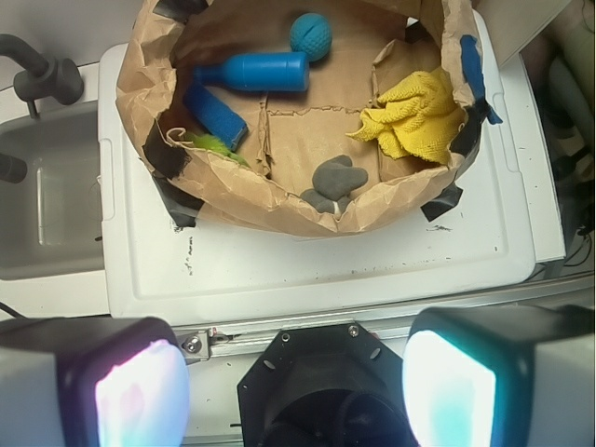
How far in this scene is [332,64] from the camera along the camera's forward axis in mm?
302

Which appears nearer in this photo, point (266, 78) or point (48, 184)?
point (266, 78)

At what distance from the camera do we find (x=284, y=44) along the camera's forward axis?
0.302 meters

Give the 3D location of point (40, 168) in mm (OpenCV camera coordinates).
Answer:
(-312, -77, 373)

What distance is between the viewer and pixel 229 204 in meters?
0.186

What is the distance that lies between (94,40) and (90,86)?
5.0 centimetres

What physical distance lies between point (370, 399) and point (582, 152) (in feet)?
2.996

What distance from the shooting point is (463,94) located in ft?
0.584

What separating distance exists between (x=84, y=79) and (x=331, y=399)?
1.337 feet

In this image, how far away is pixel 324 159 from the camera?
0.955ft

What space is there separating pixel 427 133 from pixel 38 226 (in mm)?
454

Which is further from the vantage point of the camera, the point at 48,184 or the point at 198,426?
the point at 48,184

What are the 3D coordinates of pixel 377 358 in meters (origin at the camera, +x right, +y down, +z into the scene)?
(0.084, 0.115, 0.268)

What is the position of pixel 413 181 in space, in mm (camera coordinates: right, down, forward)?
(73, -27, 172)

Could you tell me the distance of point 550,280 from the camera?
275 mm

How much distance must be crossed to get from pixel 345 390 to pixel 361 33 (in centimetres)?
32.4

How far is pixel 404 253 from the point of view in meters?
0.289

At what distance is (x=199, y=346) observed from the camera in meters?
0.280

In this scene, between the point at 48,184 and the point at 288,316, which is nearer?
the point at 288,316

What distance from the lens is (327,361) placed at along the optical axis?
0.825ft

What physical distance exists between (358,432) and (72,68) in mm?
436
